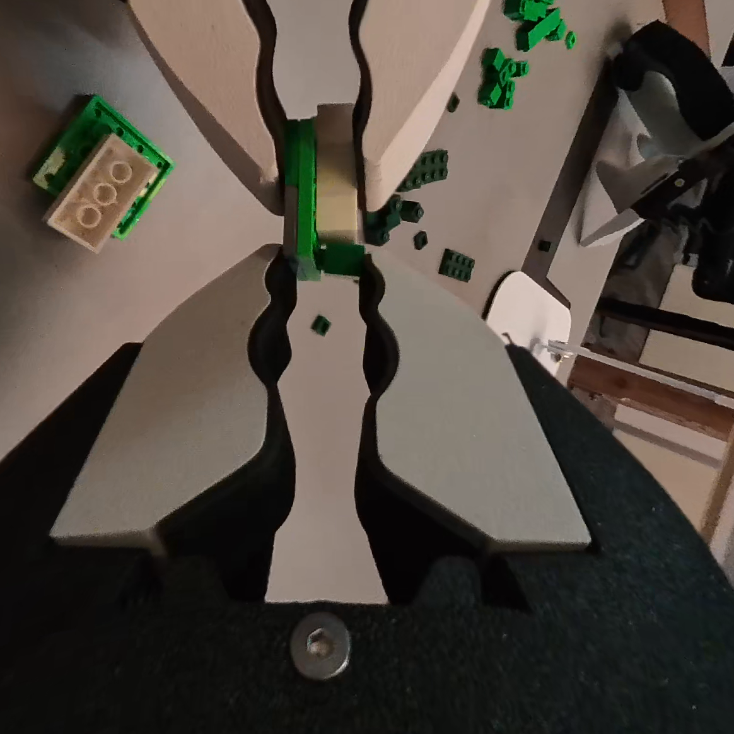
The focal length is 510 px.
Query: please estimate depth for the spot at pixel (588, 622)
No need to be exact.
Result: 6 cm
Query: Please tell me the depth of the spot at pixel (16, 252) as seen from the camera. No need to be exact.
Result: 14 cm
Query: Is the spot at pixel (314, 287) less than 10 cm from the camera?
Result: no
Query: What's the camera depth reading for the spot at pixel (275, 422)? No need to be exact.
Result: 8 cm
